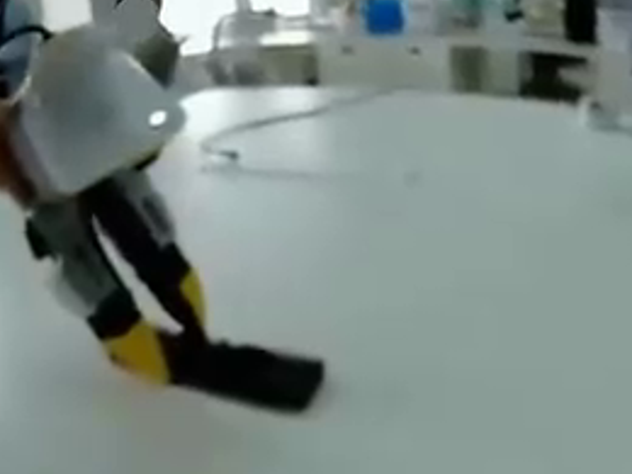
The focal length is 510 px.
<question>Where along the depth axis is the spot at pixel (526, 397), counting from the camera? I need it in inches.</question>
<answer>10.4 inches.</answer>
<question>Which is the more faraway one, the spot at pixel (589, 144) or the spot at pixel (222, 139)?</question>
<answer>The spot at pixel (222, 139) is more distant.</answer>
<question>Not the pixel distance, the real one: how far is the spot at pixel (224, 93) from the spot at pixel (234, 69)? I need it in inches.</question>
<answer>Roughly 59.0 inches in a straight line.</answer>
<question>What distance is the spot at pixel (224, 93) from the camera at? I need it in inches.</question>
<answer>Its depth is about 49.1 inches.</answer>
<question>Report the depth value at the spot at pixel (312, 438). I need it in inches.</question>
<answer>The camera is 10.0 inches from the spot at pixel (312, 438).</answer>
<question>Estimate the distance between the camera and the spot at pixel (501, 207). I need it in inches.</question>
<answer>That's 19.5 inches.</answer>
